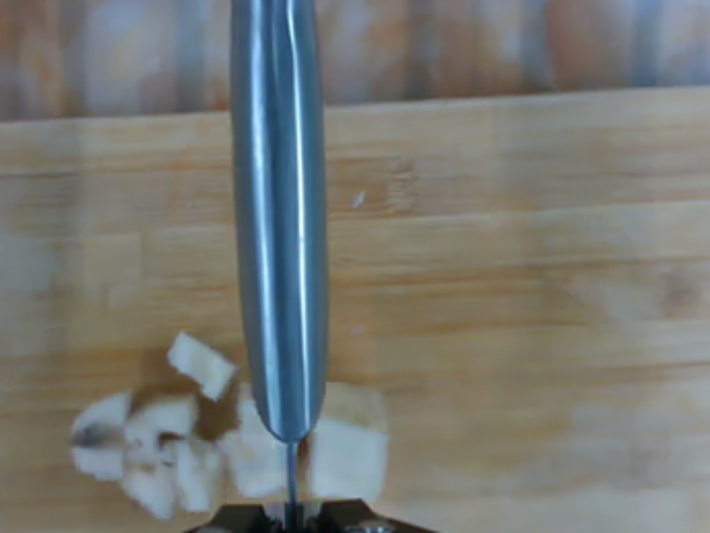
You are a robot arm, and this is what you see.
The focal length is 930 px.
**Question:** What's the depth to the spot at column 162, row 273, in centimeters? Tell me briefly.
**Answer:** The spot at column 162, row 273 sits about 31 centimeters away.

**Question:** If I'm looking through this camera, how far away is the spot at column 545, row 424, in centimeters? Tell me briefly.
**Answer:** Roughly 33 centimeters from the viewpoint.

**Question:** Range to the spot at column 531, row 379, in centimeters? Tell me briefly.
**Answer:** Maybe 33 centimeters.

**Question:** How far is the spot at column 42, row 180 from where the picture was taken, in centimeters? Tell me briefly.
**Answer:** 31 centimeters, roughly.

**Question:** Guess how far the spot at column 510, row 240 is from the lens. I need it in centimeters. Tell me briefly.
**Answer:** About 32 centimeters.

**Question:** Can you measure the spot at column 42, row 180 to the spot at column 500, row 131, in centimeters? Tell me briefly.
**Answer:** Straight line: 16 centimeters.

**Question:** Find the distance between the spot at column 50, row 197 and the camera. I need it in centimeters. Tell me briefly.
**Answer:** The depth is 31 centimeters.

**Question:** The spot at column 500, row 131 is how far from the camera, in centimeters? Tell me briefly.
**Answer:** The depth is 32 centimeters.

